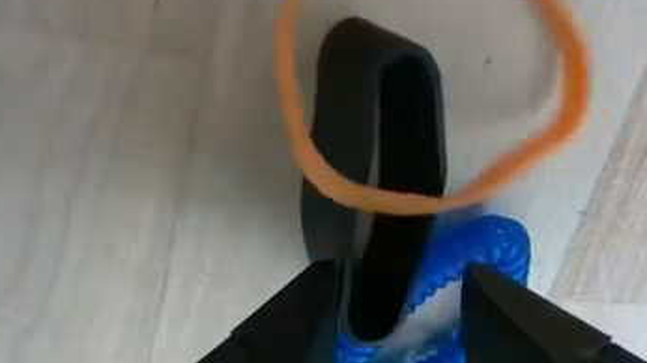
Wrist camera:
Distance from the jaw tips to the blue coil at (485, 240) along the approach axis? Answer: About 0.022 m.
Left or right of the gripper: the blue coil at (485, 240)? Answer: Right.
